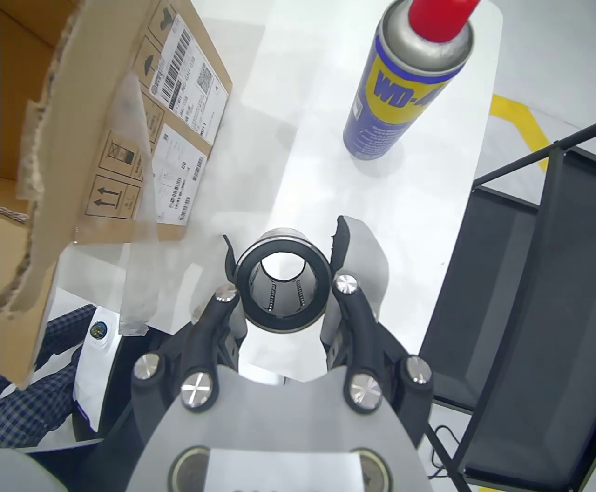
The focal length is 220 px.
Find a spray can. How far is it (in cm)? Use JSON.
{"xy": [423, 41], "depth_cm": 12.2}
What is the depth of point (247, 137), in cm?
30.4
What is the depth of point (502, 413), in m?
0.424
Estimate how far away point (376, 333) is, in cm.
7.4
